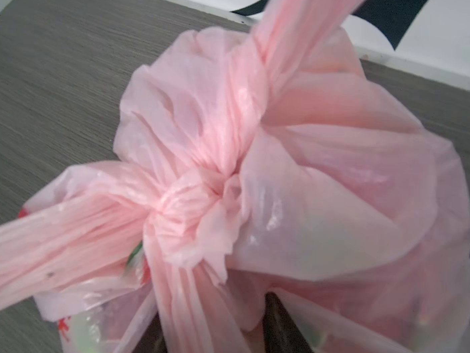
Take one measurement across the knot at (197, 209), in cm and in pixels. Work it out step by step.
Physical size ≈ 3.1 cm
Opposite edges: (180, 266), (210, 170)
Size in the image = √((210 − 180)² + (266 − 170)²) = 101 px
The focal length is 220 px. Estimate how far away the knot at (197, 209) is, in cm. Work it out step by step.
Depth = focal length × physical size ÷ size in the image = 220 × 3.1 ÷ 101 = 6.8 cm
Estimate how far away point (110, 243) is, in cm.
7.7
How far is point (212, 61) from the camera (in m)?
0.078
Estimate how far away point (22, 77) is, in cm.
27.0
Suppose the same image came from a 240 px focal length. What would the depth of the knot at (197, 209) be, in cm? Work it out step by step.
Depth = focal length × physical size ÷ size in the image = 240 × 3.1 ÷ 101 = 7.4 cm
